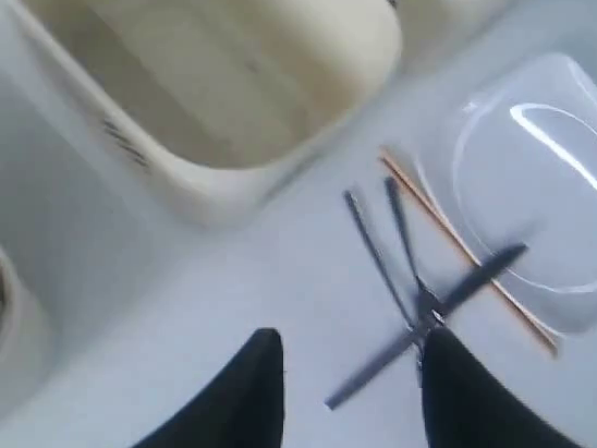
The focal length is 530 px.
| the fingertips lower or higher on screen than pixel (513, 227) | lower |
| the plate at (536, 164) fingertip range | 447 millimeters |
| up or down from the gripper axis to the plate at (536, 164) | down |
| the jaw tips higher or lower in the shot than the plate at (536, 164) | lower |
